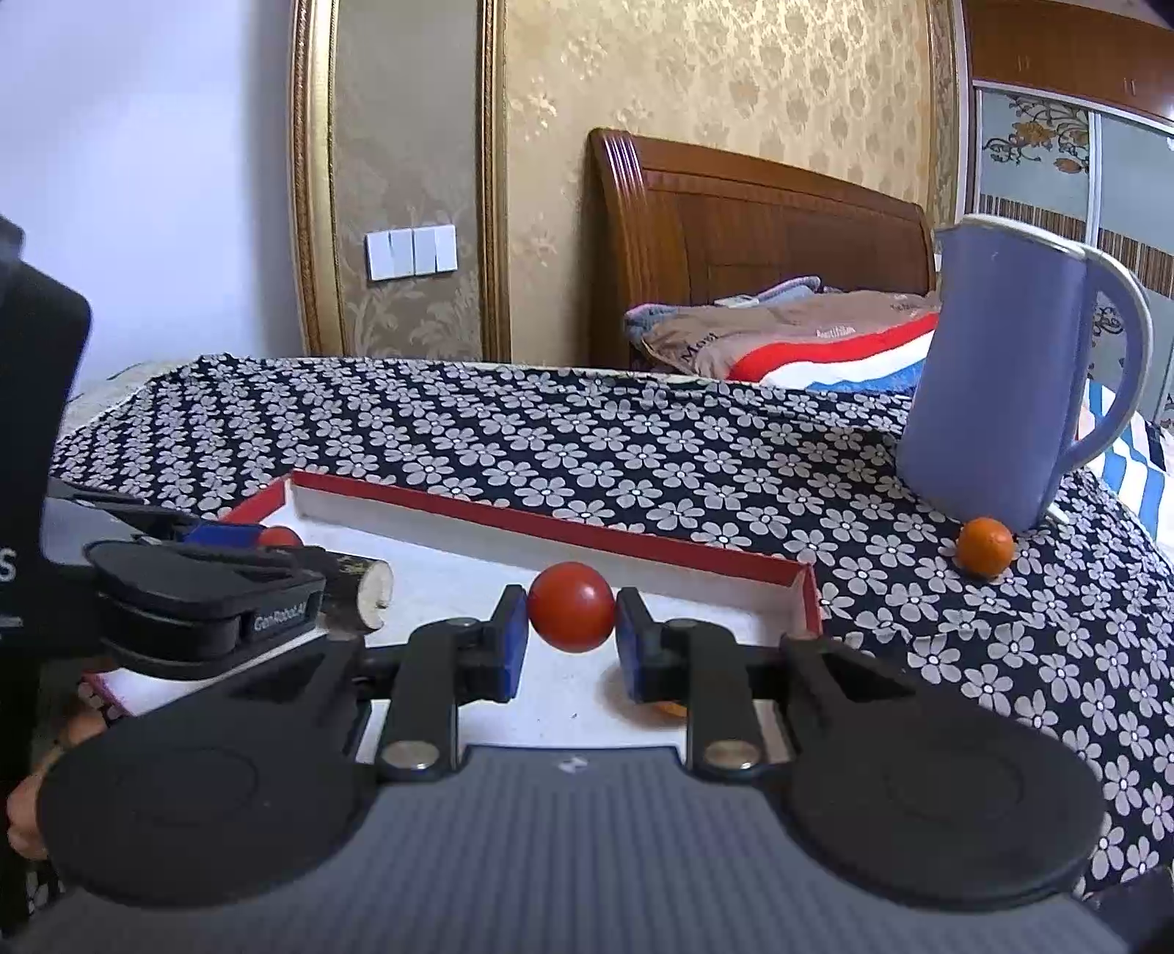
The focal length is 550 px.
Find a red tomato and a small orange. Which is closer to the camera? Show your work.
Red tomato: pixel (569, 604), depth ≈ 13.2 cm
Small orange: pixel (984, 551), depth ≈ 28.0 cm
Depths: 13.2 < 28.0
Closer: red tomato
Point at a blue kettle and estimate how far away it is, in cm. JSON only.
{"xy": [984, 445], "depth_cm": 32.8}
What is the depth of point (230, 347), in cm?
90.3
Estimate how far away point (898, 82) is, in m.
1.58
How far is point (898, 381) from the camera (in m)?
1.14
